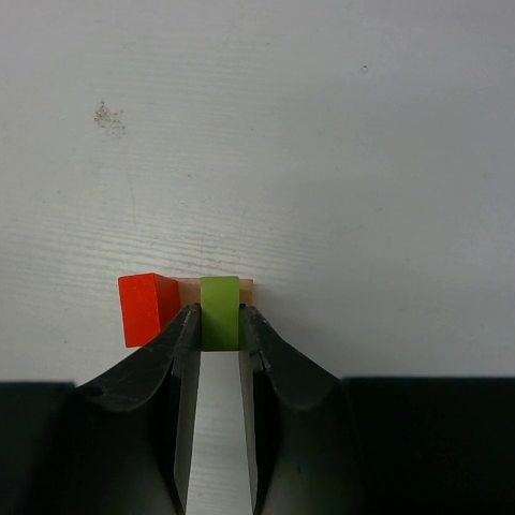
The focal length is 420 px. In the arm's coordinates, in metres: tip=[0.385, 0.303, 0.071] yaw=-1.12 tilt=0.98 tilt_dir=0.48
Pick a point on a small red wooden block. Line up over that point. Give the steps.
Small red wooden block: pixel (149, 295)
Going straight down, the gripper lands at: (218, 314)
Gap right in the picture ≈ -0.022 m
Gap up in the picture ≈ 0.006 m
Picture right, in the arm's axes = (cos(yaw), sin(yaw)) = (cos(-1.12), sin(-1.12)) = (0.436, -0.900)
Picture up, in the arm's axes = (-sin(yaw), cos(yaw)) = (0.900, 0.436)
Move = gap right × picture right + gap up × picture up = -0.022 × (0.436, -0.900) + 0.006 × (0.900, 0.436) = (-0.004, 0.022) m
New position = tip + move = (0.385, 0.303) + (-0.004, 0.022) = (0.381, 0.325) m
Length of the move = √((-0.004)² + 0.022²) = 0.022 m
Already lined up (within 0.02 m)? 0.022 ≥ 0.02, so no
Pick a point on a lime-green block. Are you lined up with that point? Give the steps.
Lime-green block: pixel (218, 290)
Going straight down, the gripper lands at: (218, 314)
Gap right in the picture ≈ 0.001 m
Gap up in the picture ≈ 0.009 m
Picture right, in the arm's axes = (cos(yaw), sin(yaw)) = (cos(-1.12), sin(-1.12)) = (0.436, -0.900)
Picture up, in the arm's axes = (-sin(yaw), cos(yaw)) = (0.900, 0.436)
Move = gap right × picture right + gap up × picture up = 0.001 × (0.436, -0.900) + 0.009 × (0.900, 0.436) = (0.009, 0.003) m
New position = tip + move = (0.385, 0.303) + (0.009, 0.003) = (0.394, 0.306) m
Length of the move = √(0.009² + 0.003²) = 0.009 m
Lined up (within 0.02 m)? 0.009 < 0.02, so yes
